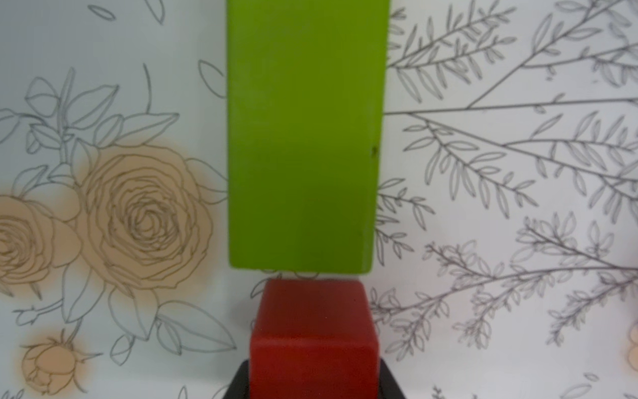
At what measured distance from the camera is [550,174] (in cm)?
9.5

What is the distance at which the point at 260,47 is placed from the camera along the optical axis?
0.198 feet

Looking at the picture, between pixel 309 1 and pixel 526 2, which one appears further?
pixel 526 2

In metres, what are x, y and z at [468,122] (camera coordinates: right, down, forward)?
(0.040, -0.020, 0.092)

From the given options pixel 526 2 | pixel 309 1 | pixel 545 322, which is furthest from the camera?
pixel 545 322

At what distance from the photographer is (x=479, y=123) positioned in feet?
0.303

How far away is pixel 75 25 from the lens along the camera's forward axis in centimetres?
8.6

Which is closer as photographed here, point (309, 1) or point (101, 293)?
point (309, 1)

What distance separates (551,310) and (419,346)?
1.56 inches

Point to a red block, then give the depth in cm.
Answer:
(314, 337), 7.8 cm

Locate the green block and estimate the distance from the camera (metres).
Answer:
(305, 90), 0.062 metres

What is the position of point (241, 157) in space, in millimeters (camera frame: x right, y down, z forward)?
(-15, -8, 65)

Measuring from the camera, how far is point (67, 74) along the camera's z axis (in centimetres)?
8.8

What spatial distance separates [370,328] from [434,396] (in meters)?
0.047

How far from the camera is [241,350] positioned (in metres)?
0.108

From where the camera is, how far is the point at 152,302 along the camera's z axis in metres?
0.104

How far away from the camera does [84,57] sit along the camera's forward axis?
8.7 cm

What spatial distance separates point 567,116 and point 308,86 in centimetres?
7.4

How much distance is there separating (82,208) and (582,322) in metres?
0.150
